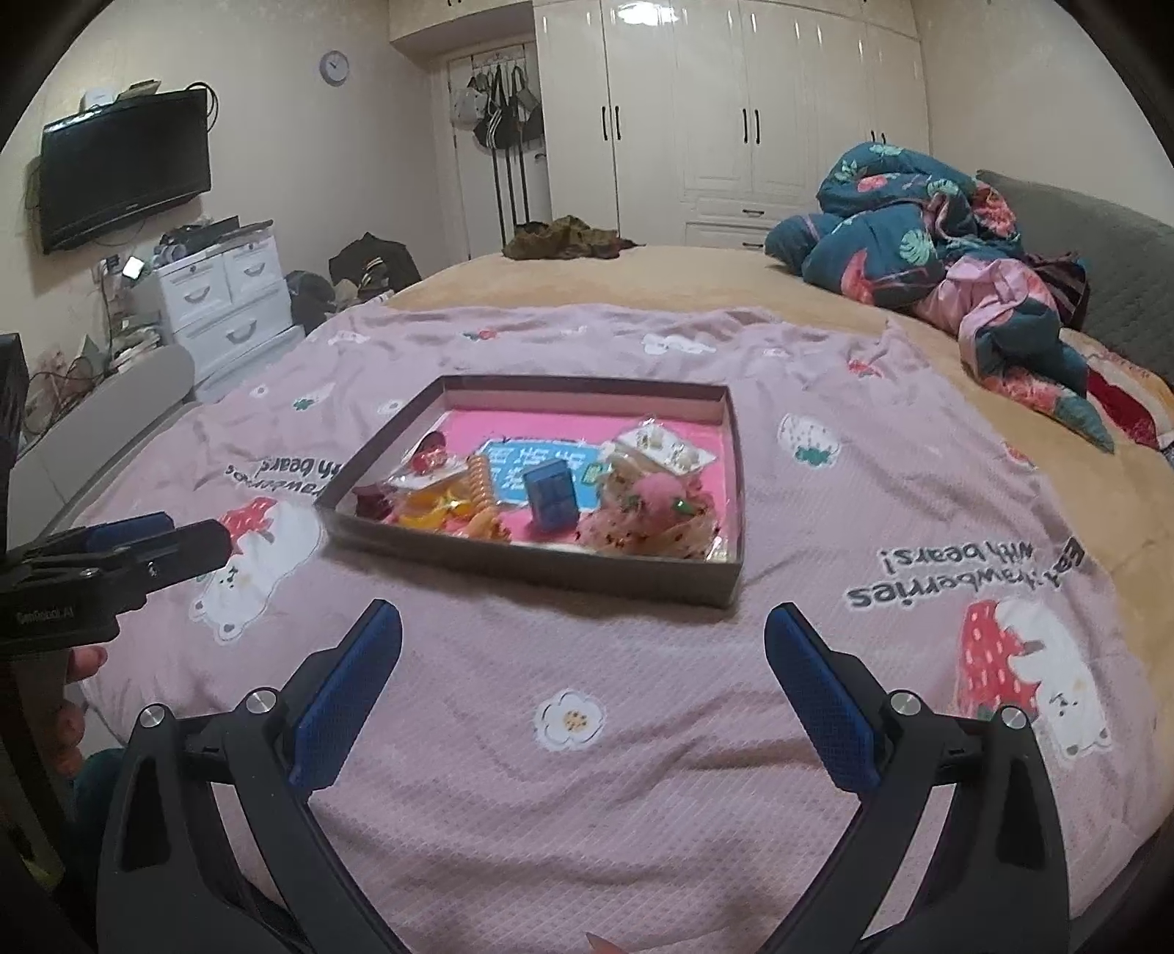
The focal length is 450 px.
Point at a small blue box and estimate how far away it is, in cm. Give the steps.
Pixel: (548, 481)
Edge pixels: (544, 463), (561, 531)
Span in the image = √((561 − 544)² + (531 − 463)²) = 70 px
Real span ≈ 5.1 cm
Depth = focal length × real span / span in the image = 450 × 5.1 / 70 = 32.8 cm
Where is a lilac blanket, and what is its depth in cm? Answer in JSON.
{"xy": [679, 823], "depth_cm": 15.0}
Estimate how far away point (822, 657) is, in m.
0.081
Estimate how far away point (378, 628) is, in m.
0.095
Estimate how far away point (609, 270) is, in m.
1.148
